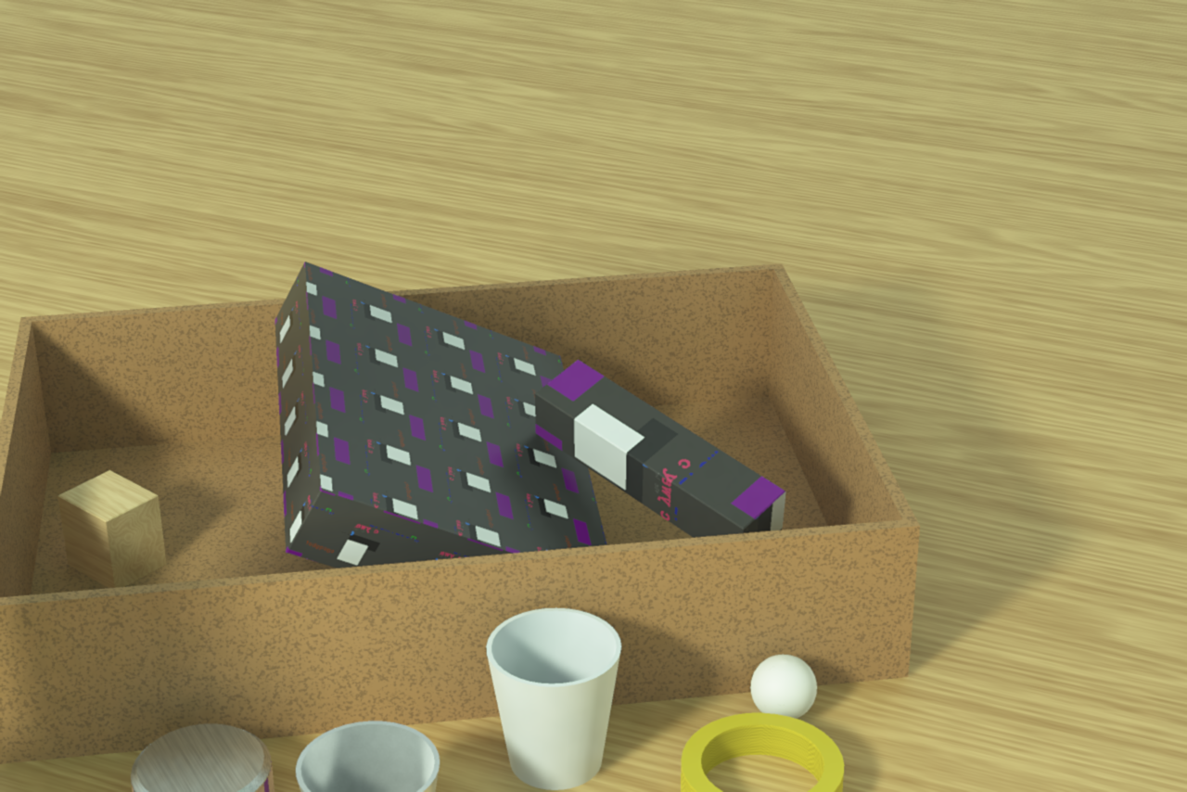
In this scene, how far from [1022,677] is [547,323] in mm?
492

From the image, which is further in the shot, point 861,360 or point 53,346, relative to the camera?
point 861,360

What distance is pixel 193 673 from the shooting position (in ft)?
4.45

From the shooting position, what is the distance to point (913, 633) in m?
1.49

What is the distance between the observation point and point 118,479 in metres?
1.55

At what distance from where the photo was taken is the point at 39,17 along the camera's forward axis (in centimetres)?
264.6

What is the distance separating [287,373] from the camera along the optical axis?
150.8cm

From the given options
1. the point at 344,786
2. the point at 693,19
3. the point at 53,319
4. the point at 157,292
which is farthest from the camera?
the point at 693,19

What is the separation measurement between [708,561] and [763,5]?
1.43 metres

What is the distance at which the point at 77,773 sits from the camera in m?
1.36

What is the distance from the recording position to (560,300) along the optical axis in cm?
170.8

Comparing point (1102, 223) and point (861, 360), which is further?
point (1102, 223)

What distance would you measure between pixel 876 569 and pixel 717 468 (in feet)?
0.43

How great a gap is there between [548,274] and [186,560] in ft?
1.80

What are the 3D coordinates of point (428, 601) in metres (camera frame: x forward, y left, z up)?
(1.357, 0.104, -0.130)

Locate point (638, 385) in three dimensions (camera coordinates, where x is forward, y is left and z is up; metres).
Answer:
(1.755, -0.037, 0.009)

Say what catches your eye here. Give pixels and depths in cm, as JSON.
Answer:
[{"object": "ball", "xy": [784, 686], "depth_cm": 137.6}, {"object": "cup", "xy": [555, 715], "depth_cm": 130.2}]

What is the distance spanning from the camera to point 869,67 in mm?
2471
